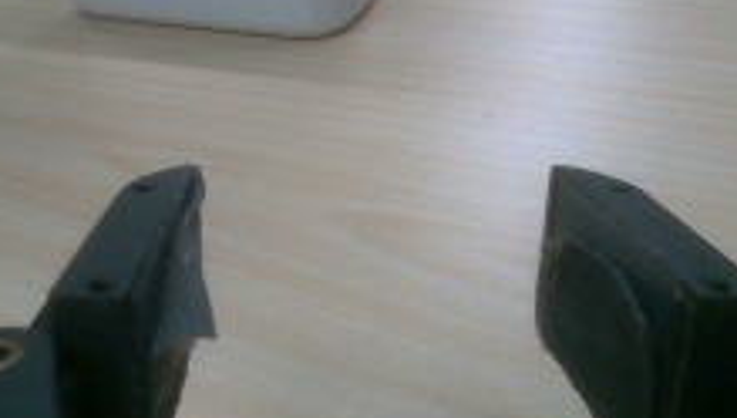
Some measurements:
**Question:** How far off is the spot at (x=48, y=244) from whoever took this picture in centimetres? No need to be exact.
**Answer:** About 20 cm

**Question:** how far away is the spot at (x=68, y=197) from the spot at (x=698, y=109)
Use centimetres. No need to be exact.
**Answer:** About 20 cm

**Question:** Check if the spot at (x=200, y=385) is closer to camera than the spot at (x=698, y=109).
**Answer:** Yes

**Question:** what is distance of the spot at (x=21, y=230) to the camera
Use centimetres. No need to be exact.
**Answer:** About 21 cm

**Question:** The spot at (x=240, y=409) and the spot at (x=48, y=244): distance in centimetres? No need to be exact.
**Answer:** About 8 cm

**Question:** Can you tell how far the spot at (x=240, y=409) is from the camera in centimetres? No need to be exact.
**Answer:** About 16 cm

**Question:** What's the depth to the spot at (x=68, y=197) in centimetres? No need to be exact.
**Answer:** About 22 cm

